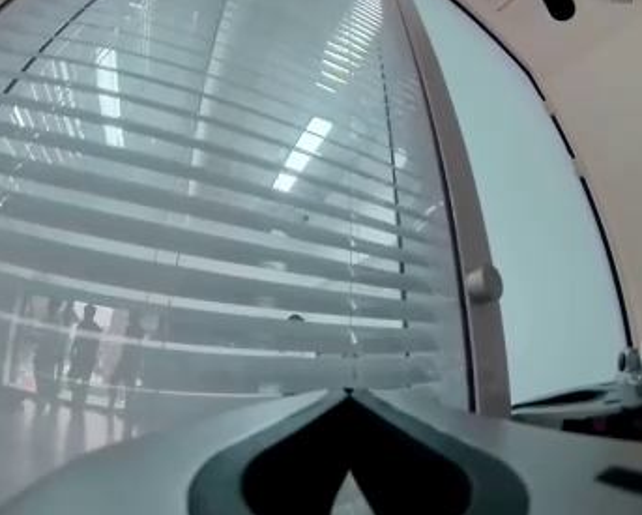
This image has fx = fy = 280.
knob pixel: <485, 283>
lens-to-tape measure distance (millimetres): not visible
